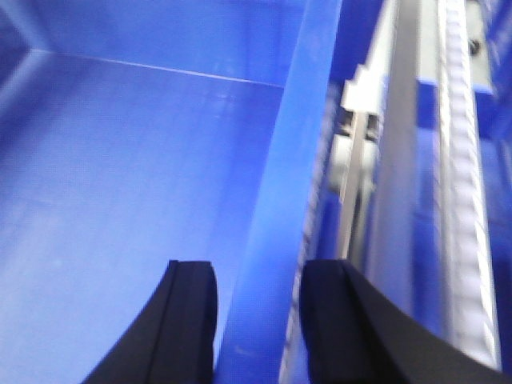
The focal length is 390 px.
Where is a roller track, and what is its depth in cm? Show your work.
Position in the image: (461, 160)
Opposite edges: (437, 187), (482, 183)
Span in pixels = √((482 − 437)² + (187 − 183)²) = 45 px
Actual span ≈ 4.7 cm
Depth = focal length × actual span ÷ span in pixels = 390 × 4.7 ÷ 45 = 40.7 cm
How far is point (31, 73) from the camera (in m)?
0.380
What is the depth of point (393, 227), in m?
0.370
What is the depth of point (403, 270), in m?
0.339
